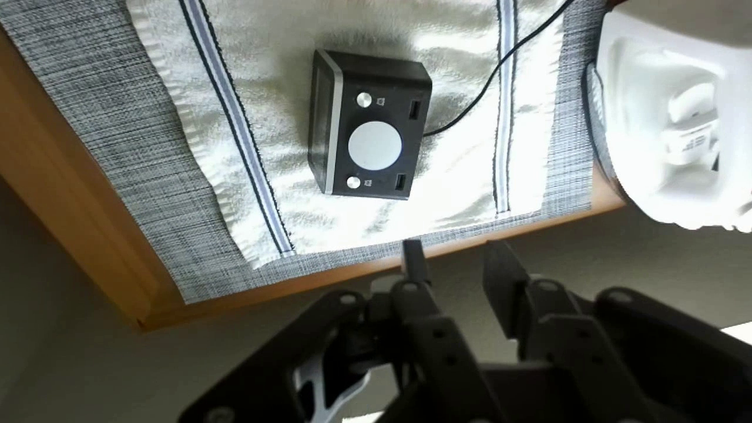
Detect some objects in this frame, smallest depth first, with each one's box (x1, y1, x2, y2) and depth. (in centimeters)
- black alarm clock: [308, 49, 432, 199], 30.3 cm
- white plastic container: [596, 0, 752, 232], 31.6 cm
- gray woven placemat: [0, 0, 603, 303], 32.6 cm
- white striped towel: [127, 0, 561, 267], 34.1 cm

